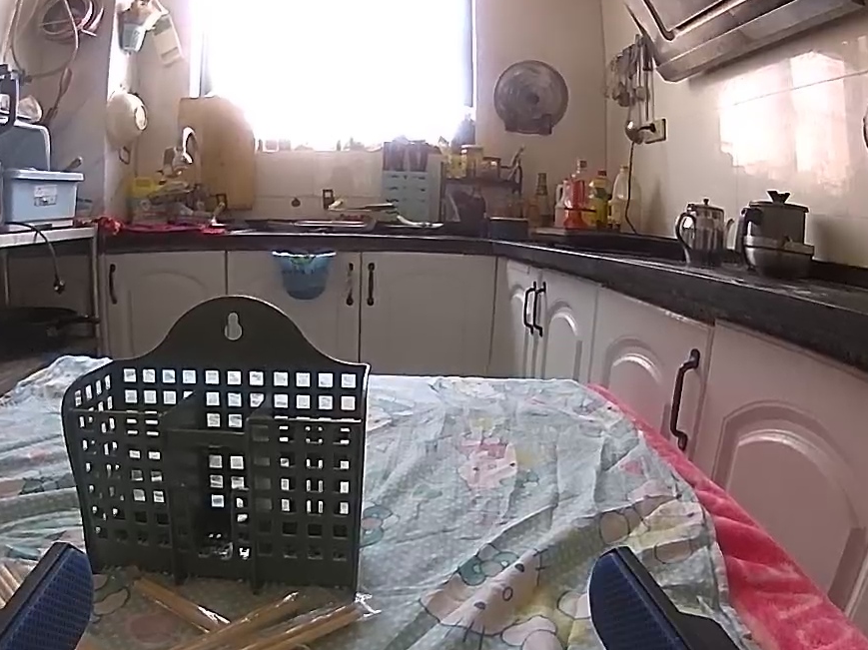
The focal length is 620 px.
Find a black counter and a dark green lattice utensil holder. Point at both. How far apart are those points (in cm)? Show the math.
Black counter: at (848, 326), depth ≈ 35.4 cm
Dark green lattice utensil holder: at (224, 471), depth ≈ 33.8 cm
Gap across the image ≈ 46.7 cm
Depth gap = 35.4 − 33.8 = 1.6 cm
Distance = √(gap across the image² + depth gap²) = √(46.7² + 1.6²) = 46.7 cm
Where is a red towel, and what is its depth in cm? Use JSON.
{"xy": [798, 606], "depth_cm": 28.9}
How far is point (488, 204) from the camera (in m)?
2.154
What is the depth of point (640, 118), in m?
1.816
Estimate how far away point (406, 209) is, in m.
2.240
